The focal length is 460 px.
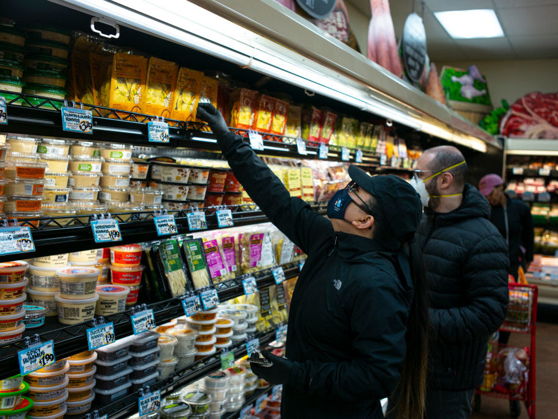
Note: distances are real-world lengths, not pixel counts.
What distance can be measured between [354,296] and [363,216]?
284mm

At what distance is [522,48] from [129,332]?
813 centimetres

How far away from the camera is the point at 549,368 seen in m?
4.99

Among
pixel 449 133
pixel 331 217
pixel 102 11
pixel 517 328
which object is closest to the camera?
pixel 102 11

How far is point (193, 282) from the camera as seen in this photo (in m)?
2.26

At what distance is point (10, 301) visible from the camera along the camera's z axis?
150 centimetres

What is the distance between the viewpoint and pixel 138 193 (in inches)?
78.0

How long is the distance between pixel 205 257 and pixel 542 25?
647cm

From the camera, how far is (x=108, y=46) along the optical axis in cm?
180

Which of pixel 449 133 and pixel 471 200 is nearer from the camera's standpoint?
pixel 471 200

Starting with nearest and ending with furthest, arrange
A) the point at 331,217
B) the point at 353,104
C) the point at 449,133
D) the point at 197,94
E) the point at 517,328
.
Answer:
the point at 331,217, the point at 197,94, the point at 353,104, the point at 517,328, the point at 449,133

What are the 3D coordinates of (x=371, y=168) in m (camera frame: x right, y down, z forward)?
(0.91, -0.40, 4.47)

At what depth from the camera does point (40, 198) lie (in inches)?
60.0

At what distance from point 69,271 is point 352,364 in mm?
1120

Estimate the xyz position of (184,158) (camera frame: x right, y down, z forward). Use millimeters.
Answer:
(-576, -313, 2794)

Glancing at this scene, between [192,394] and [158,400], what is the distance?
1.95ft

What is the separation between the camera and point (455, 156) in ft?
8.36

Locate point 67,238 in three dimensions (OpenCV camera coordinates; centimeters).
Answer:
(-68, 9, 147)

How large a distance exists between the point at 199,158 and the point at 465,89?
249 inches

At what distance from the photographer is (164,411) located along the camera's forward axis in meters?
2.30

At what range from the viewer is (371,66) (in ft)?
8.72

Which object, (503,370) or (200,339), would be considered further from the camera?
(503,370)

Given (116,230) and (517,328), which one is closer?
(116,230)
